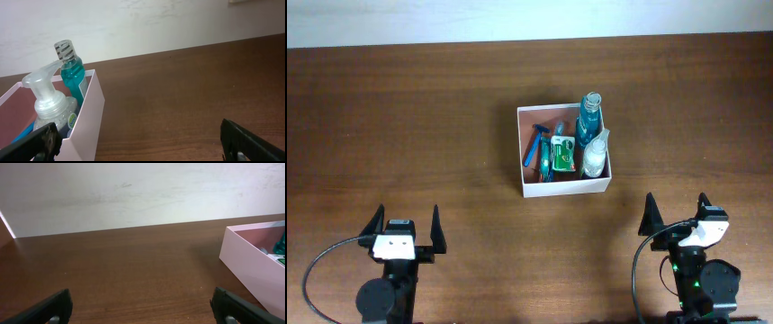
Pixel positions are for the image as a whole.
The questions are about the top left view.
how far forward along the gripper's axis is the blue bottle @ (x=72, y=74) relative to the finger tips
about 189 mm
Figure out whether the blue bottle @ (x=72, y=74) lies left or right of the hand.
left
